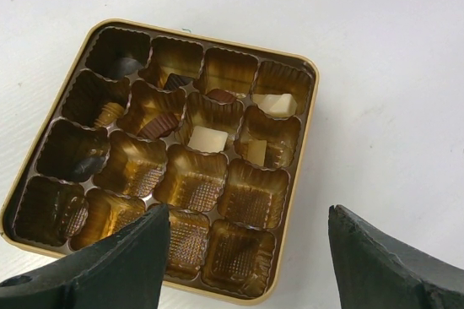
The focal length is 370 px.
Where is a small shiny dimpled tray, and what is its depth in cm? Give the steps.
Location: (175, 129)
Edges: (41, 129), (295, 185)
Size in the image = √((295 - 41)² + (185 - 129)²) = 260 px
Actual size ≈ 17.8 cm
Depth = focal length × actual size / size in the image = 370 × 17.8 / 260 = 25.3 cm
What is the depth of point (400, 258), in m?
0.089
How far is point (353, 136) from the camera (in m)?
0.314
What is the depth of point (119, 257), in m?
0.092
